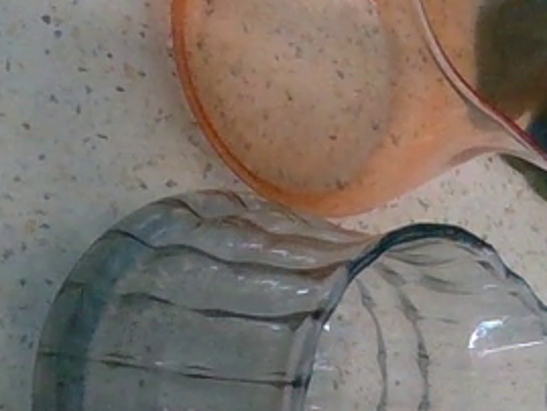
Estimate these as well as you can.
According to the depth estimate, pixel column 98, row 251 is 7.7 inches from the camera.
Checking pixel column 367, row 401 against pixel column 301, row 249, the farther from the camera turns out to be pixel column 367, row 401.
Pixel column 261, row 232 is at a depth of 7.3 inches.
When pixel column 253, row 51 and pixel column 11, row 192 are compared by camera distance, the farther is pixel column 253, row 51.
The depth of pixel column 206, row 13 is 9.8 inches.
